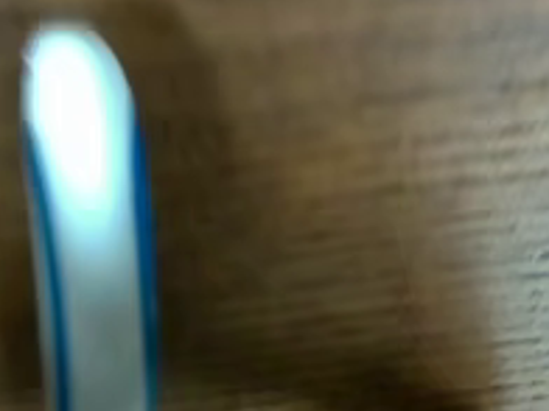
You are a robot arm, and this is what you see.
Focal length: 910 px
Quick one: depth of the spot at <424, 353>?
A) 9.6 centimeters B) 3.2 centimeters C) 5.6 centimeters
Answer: A
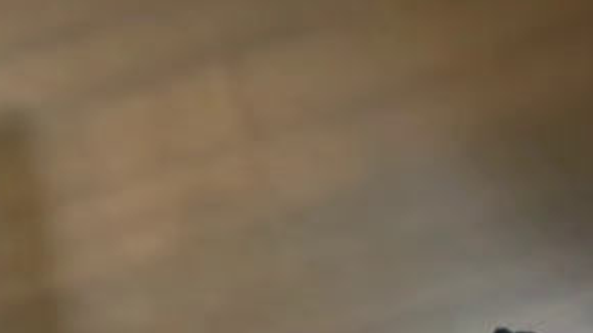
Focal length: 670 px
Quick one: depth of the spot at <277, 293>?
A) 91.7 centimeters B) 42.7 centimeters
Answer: B
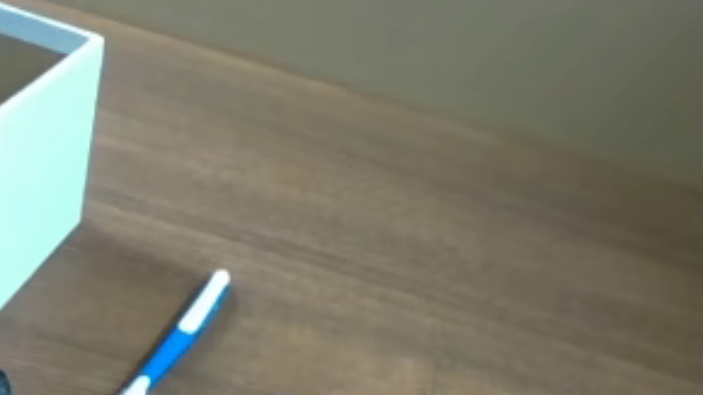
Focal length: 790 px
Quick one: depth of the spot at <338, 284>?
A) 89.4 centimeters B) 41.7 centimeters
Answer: B
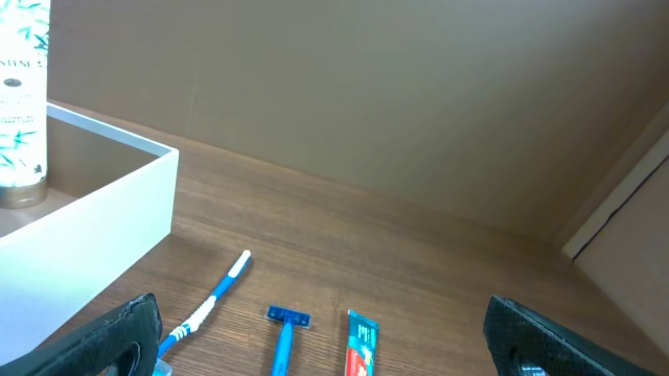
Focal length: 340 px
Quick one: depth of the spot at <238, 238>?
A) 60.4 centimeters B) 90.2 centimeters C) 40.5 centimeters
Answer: C
